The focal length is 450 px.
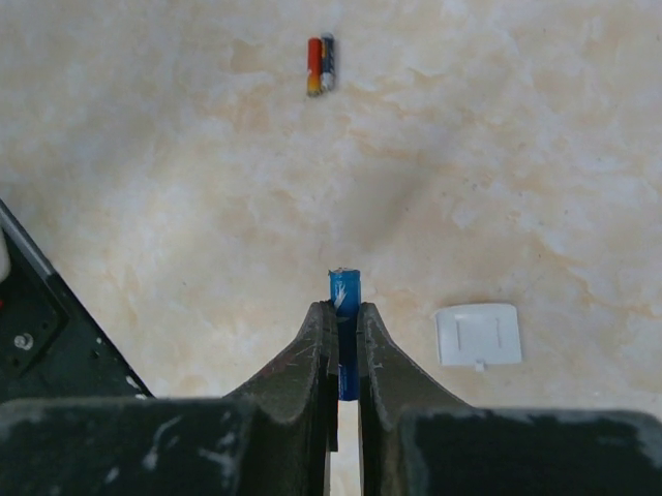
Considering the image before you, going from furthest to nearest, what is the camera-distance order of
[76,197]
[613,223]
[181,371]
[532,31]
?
1. [76,197]
2. [181,371]
3. [532,31]
4. [613,223]

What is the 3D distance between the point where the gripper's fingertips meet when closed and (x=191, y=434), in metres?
0.118

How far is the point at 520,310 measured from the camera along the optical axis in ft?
0.851

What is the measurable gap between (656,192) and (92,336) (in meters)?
0.412

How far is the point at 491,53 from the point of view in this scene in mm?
290

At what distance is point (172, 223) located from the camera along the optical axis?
14.25 inches

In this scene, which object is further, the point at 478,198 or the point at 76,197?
the point at 76,197

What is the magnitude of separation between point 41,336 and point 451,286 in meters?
0.332

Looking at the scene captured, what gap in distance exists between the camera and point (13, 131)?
0.448 m

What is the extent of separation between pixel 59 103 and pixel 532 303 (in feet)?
1.453

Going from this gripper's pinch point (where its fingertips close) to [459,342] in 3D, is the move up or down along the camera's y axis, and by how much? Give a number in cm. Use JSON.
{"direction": "down", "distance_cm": 3.6}

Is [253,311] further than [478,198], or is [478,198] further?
[253,311]

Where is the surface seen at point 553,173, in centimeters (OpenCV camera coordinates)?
(13.6, -4.6, 26.5)

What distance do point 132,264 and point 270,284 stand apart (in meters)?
0.127

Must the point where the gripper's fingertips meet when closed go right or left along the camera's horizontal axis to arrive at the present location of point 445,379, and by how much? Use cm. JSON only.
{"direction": "right", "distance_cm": 6.4}

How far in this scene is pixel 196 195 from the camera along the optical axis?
1.174ft

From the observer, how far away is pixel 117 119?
40.2 cm

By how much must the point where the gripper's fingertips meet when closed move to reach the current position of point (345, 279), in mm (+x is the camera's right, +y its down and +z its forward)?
(-1, -11, -6)

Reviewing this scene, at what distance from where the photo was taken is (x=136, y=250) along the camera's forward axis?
1.218 feet

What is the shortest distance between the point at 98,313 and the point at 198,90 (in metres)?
0.200

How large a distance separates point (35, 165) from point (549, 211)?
44.2 cm

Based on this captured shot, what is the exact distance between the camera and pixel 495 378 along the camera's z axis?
25.9 centimetres

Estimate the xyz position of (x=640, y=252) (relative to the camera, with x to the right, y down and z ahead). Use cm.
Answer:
(17.6, 0.3, 24.1)

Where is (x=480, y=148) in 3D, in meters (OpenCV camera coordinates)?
(0.097, -0.064, 0.283)

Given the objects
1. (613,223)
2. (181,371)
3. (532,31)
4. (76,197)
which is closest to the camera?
(613,223)

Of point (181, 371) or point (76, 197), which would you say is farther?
point (76, 197)

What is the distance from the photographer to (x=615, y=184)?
0.823 ft
